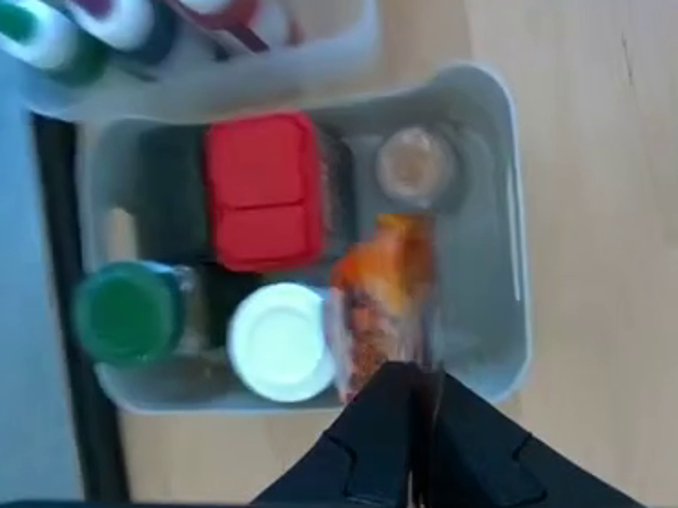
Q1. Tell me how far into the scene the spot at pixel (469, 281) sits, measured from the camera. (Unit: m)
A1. About 0.310m.

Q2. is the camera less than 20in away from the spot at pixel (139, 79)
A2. yes

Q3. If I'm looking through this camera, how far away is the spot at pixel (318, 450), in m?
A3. Looks like 0.069m.

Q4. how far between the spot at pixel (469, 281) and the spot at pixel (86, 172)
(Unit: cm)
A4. About 19.7cm apart.

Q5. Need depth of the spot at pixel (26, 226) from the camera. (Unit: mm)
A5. The camera is 1375mm from the spot at pixel (26, 226).

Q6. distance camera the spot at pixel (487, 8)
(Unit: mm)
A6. Close to 311mm.

